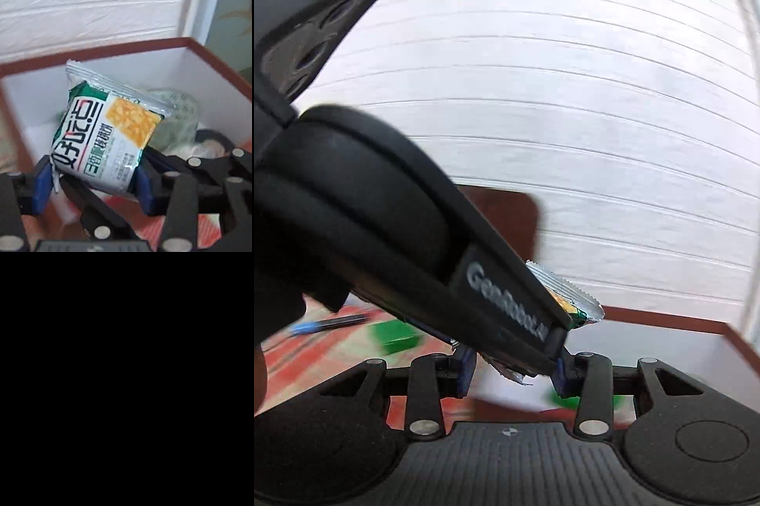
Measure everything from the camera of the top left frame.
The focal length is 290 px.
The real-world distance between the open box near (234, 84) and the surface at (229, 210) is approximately 305 mm.
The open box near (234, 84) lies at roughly 357 mm from the camera.
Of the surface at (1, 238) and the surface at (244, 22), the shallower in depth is the surface at (1, 238).
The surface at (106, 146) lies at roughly 132 mm from the camera.
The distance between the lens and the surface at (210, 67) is 382 mm.
